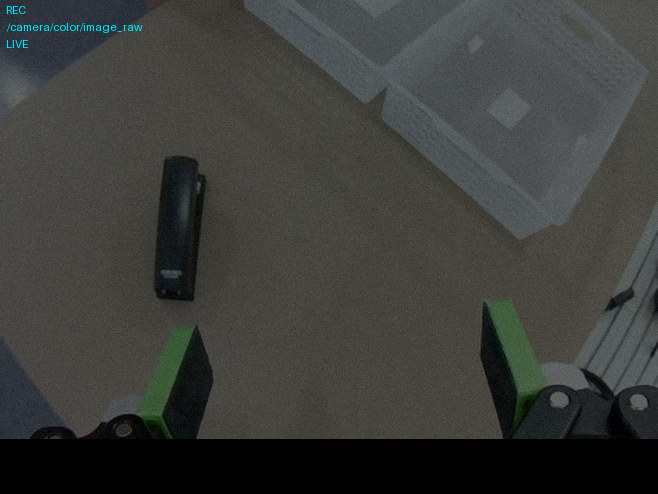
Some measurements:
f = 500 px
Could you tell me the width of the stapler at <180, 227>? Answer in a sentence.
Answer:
The stapler at <180, 227> measures 0.037 m across.
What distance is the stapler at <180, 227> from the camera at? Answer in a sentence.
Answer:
The photo places the stapler at <180, 227> at a depth of 0.398 m.
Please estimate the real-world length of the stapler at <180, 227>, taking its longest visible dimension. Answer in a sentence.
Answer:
In the real world, the longest dimension of the stapler at <180, 227> is about 0.119 m.
